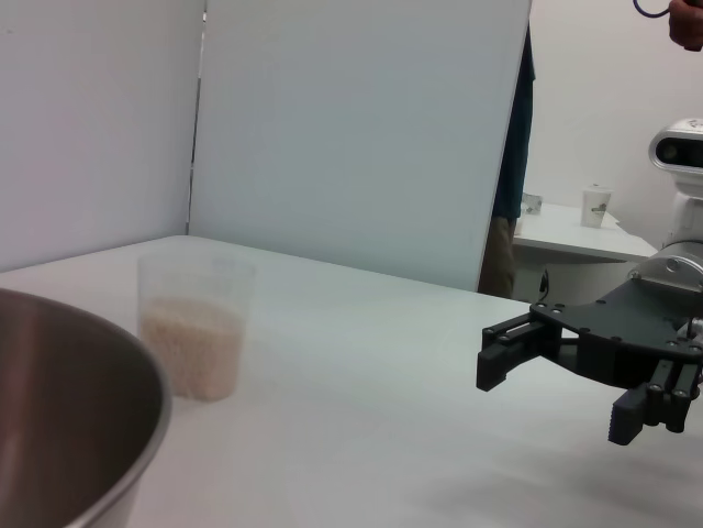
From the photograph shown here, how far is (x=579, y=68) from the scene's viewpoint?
2.35 meters

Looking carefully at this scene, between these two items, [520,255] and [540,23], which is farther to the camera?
[540,23]

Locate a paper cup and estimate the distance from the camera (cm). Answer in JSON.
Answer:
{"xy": [597, 204], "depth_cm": 201.7}

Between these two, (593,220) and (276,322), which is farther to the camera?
(593,220)

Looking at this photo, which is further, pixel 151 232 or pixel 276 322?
pixel 151 232

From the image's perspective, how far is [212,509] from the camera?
29.6cm

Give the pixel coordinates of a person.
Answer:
(512, 165)

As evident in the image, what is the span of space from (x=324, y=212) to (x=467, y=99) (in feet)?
0.72

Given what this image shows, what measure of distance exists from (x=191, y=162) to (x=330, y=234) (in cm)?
21.0

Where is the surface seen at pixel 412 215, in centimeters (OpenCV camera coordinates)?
(8.3, -6.3, 81.0)

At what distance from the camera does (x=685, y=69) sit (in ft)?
7.42

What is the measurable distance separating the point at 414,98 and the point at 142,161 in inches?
12.78

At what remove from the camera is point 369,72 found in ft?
2.60

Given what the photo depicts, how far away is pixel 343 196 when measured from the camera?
833 millimetres

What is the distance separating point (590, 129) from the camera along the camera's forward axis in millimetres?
2377

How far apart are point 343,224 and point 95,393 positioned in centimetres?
54.3

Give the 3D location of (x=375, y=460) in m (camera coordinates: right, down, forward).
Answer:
(0.017, 0.103, 0.358)

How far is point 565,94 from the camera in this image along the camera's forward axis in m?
2.38

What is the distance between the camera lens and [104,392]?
1.055 ft
